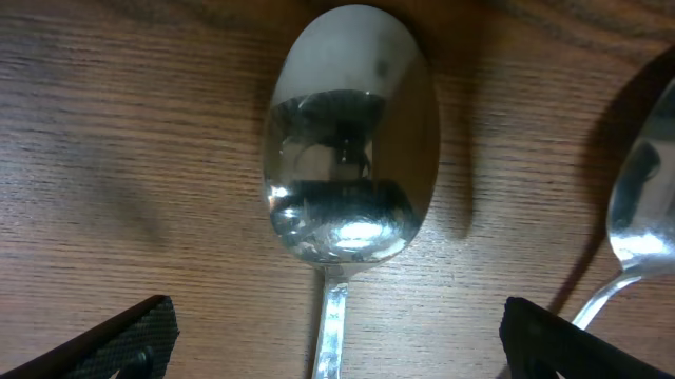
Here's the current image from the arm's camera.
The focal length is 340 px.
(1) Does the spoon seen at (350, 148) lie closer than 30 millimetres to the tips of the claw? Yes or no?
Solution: no
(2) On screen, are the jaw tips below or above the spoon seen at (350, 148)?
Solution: below
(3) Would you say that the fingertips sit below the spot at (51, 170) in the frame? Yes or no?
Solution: yes
